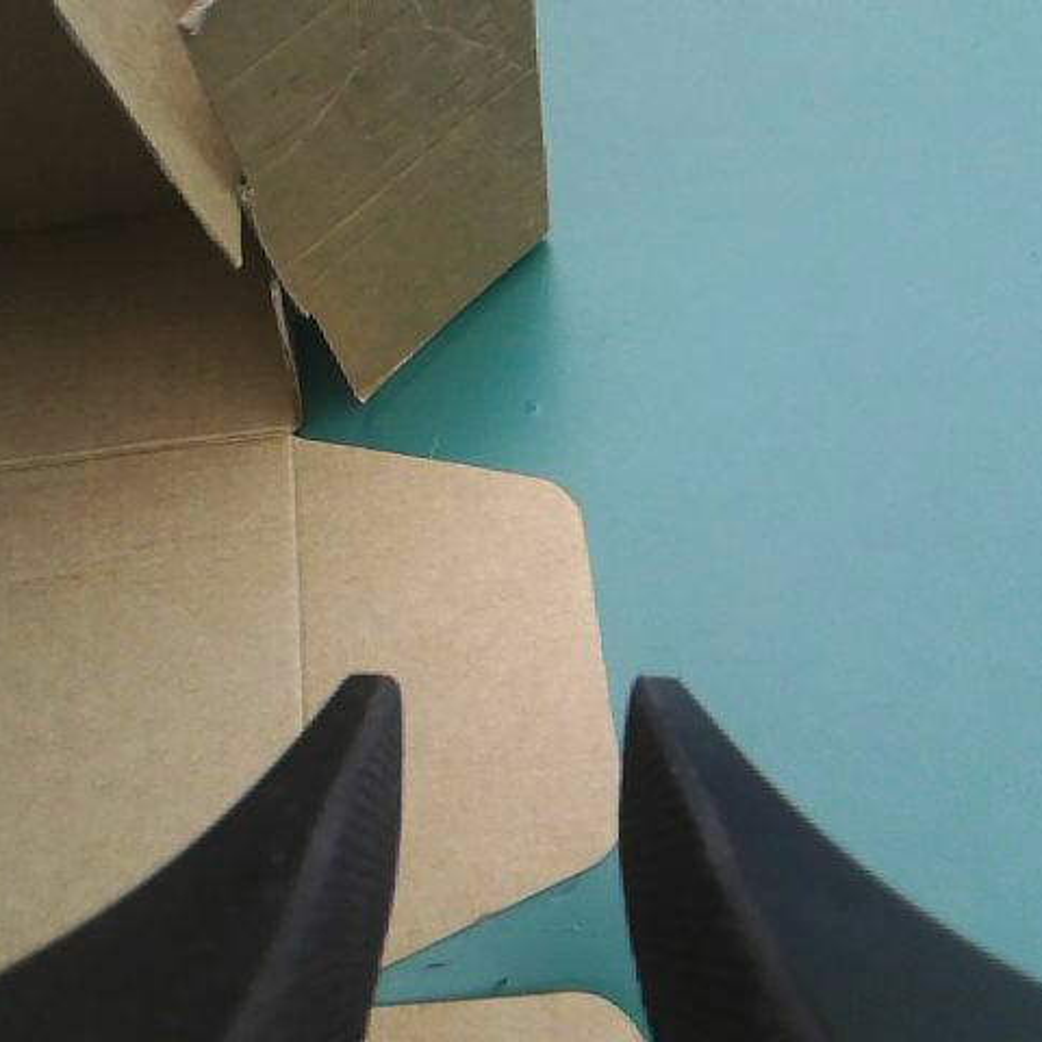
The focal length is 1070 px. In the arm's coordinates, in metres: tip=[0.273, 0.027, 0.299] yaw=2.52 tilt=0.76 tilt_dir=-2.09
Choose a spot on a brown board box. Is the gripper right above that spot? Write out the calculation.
Brown board box: pixel (94, 585)
Where the gripper would land: (566, 853)
Error right in the picture ≈ -0.156 m
Error up in the picture ≈ 0.082 m
Picture right, in the arm's axes = (cos(yaw), sin(yaw)) = (cos(2.52), sin(2.52)) = (-0.813, 0.582)
Picture up, in the arm's axes = (-sin(yaw), cos(yaw)) = (-0.582, -0.813)
Move = error right × picture right + error up × picture up = -0.156 × (-0.813, 0.582) + 0.082 × (-0.582, -0.813) = (0.079, -0.157) m
Target = tip + move = (0.273, 0.027) + (0.079, -0.157) = (0.352, -0.130) m
Distance to move = √(0.079² + (-0.157)²) = 0.176 m
Lined up (within 0.02 m)? 0.176 ≥ 0.02, so no
